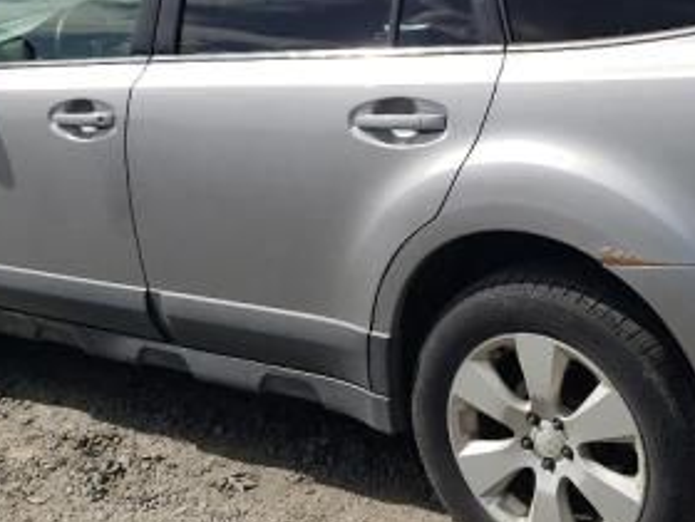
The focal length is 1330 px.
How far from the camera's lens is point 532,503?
122 inches

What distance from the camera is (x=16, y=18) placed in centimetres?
425

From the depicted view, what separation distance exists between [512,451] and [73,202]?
1.55m

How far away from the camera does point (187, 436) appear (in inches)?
167

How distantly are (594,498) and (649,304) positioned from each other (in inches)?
19.2

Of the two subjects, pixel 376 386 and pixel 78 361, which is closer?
pixel 376 386

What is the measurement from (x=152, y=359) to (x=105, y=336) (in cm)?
21

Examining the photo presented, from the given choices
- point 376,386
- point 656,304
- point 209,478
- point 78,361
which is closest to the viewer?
point 656,304

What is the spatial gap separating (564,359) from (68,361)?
2.63 metres

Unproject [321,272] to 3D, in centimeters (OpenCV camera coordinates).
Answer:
(-6, 3, 333)

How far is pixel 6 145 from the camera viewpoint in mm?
4062

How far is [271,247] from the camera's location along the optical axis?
135 inches

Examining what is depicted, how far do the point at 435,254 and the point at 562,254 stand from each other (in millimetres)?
320

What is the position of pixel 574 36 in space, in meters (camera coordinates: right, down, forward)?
(0.49, -0.49, 2.84)

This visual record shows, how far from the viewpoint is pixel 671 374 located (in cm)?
276

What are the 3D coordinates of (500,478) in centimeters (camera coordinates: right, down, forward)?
(35, 50, 311)

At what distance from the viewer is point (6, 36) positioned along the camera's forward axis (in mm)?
4240

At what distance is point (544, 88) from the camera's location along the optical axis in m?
2.83

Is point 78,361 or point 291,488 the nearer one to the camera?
point 291,488

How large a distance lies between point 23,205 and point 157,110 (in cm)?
68

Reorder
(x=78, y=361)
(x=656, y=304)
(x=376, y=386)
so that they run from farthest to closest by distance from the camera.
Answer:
(x=78, y=361) → (x=376, y=386) → (x=656, y=304)

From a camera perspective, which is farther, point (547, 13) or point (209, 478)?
point (209, 478)

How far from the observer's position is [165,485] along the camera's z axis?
3919mm
